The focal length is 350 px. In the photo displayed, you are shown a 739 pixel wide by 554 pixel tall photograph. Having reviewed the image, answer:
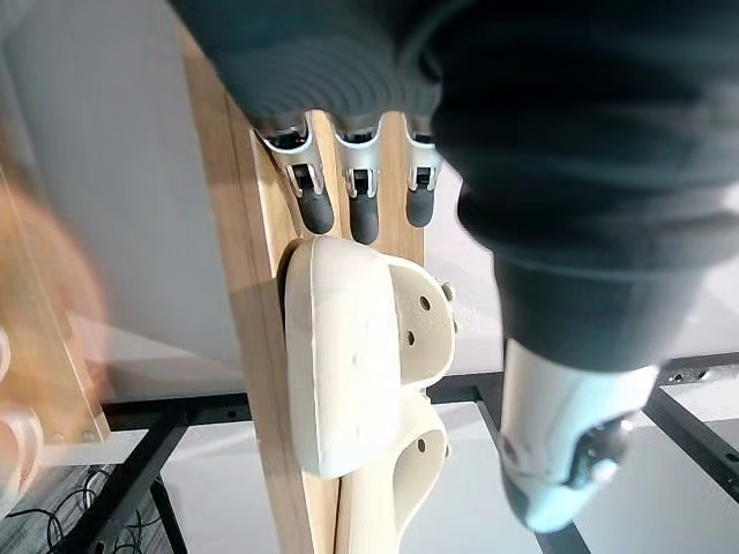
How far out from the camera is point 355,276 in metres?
0.111

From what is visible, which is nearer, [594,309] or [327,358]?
[594,309]

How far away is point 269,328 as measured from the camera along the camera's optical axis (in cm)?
10.2

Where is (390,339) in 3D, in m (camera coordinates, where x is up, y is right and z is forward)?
(-0.018, 0.004, 0.117)

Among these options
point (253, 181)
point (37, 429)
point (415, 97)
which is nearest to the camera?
point (415, 97)

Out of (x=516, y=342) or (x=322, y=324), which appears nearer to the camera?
(x=516, y=342)

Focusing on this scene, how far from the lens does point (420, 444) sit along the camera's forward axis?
0.257 metres

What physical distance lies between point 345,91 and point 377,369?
0.076 m

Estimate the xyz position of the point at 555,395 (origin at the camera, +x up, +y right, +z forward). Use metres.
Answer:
(-0.017, 0.027, 0.054)

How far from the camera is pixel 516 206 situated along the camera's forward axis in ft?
0.166

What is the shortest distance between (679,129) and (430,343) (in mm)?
197

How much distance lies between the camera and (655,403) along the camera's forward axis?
39.3 centimetres

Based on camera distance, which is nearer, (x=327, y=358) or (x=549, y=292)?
(x=549, y=292)

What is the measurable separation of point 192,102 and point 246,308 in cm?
5.6

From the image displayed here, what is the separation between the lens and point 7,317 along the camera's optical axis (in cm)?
30.0

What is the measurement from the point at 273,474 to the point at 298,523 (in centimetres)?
1.9

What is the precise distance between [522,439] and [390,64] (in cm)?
7.1

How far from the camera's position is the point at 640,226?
0.142 feet

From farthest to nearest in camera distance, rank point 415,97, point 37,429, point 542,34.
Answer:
point 37,429 > point 415,97 > point 542,34

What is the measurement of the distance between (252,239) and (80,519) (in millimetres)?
310

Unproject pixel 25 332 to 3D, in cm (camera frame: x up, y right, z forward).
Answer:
(-4.2, -31.8, 31.0)

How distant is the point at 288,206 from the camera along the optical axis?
0.123 m

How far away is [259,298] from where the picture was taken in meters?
0.101
